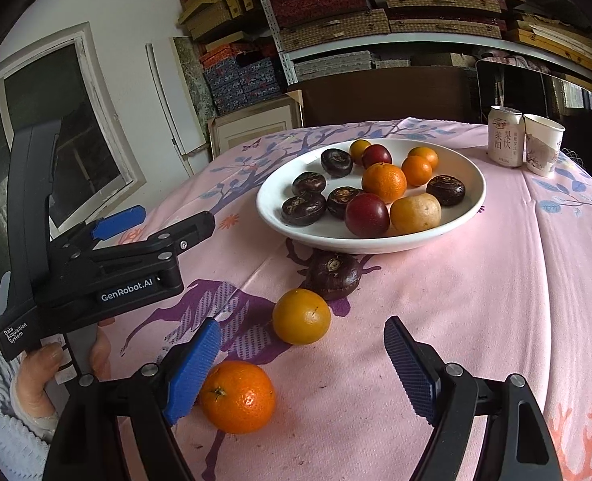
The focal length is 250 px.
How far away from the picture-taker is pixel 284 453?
98 mm

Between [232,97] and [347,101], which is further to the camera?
[232,97]

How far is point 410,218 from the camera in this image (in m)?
0.173

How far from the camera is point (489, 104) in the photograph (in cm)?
65.7

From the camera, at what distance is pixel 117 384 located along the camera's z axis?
0.199 feet

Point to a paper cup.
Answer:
[542,144]

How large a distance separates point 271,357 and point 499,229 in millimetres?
232

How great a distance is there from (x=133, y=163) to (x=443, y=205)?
1.433 metres

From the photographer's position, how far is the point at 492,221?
0.618 feet

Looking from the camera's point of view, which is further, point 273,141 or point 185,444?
point 273,141

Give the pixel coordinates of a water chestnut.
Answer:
(333, 274)

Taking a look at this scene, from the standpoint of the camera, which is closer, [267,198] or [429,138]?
[267,198]

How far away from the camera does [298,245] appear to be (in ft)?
0.795

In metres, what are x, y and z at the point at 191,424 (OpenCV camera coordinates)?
(-0.072, 0.122, 0.121)

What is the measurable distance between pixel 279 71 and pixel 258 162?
1012 millimetres

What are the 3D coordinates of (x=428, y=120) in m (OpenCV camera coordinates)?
(0.316, -0.295, 0.482)

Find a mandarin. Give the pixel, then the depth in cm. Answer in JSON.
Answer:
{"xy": [238, 396], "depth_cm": 10.3}

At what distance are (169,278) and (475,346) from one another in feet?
0.580

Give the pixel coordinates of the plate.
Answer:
(286, 222)

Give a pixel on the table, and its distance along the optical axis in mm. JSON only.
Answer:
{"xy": [502, 302], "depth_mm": 125}

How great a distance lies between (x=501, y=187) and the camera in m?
0.225

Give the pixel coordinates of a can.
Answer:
(504, 136)

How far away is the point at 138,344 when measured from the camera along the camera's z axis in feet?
0.622
